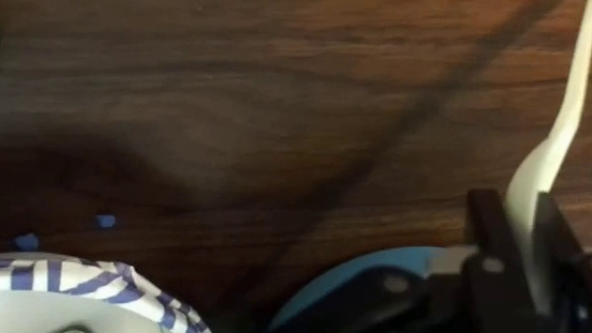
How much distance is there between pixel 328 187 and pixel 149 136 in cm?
7.3

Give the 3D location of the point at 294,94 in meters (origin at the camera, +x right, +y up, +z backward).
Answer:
(0.000, 0.027, -0.256)

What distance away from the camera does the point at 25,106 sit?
0.802ft

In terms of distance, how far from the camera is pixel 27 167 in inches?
10.17

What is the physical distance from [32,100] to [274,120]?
3.20 inches

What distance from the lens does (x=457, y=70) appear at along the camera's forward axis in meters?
0.258

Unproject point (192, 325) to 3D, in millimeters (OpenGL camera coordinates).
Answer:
(-35, -56, -251)

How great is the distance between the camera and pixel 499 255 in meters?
0.127

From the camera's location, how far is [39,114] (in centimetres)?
24.7

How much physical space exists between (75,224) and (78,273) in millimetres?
56

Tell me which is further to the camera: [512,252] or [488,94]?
[488,94]

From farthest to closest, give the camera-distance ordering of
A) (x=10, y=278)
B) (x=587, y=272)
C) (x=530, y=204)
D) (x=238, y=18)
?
(x=238, y=18) → (x=10, y=278) → (x=530, y=204) → (x=587, y=272)

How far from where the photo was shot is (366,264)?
11.83 inches

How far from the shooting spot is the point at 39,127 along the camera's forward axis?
0.250m

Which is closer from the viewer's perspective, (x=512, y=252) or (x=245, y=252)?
(x=512, y=252)

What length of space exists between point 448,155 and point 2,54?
6.53 inches

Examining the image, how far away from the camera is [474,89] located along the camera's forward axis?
0.264 m

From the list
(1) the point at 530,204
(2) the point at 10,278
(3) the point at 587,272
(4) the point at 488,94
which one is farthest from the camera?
(4) the point at 488,94

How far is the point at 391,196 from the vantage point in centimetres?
29.0

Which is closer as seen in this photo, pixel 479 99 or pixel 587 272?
pixel 587 272

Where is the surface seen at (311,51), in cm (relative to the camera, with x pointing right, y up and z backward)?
(0.6, 4.1, -24.7)
